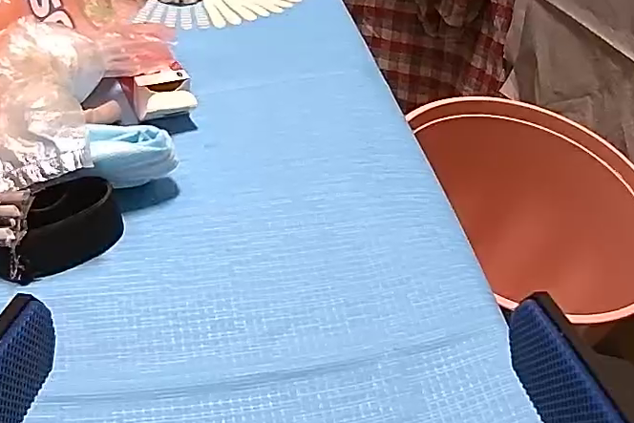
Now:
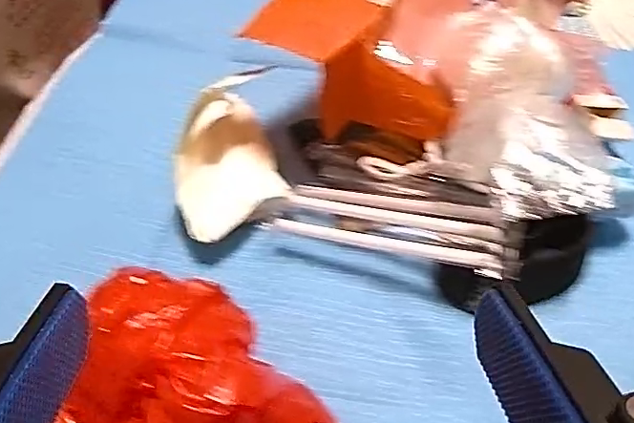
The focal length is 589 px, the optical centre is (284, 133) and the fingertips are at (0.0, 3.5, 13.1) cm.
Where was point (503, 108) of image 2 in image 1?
[6, 105]
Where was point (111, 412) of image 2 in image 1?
out of view
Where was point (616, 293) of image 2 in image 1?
[162, 245]
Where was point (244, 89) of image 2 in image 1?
out of view
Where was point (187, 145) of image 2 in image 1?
out of view
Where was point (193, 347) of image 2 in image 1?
out of view
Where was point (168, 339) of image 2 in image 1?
out of view
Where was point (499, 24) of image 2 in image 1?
[14, 34]
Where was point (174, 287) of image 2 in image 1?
out of view
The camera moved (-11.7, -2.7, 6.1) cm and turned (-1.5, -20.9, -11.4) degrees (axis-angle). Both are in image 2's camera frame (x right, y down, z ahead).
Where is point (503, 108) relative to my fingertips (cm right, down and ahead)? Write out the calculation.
Match in image 1: (6, 105)
Lens distortion: too large to triangulate
Estimated depth ≈ 22.7 cm
Right of the camera ≈ 8.9 cm
Down from the camera ≈ -1.0 cm
Offset = (right, down, depth) − fingertips = (8.9, -1.0, 22.7) − (0.0, 3.5, 13.1) = (8.9, -4.5, 9.6) cm
If I closed now, would that point be between the fingertips? no
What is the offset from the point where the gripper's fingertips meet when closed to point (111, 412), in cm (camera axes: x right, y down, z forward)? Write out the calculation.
Match in image 1: out of view, so can't triangulate
Estimated depth ≈ 15.7 cm
Right of the camera ≈ -5.2 cm
Down from the camera ≈ 8.4 cm
Offset = (right, down, depth) − fingertips = (-5.2, 8.4, 15.7) − (0.0, 3.5, 13.1) = (-5.2, 4.9, 2.6) cm
If I closed now, would that point be between the fingertips? no
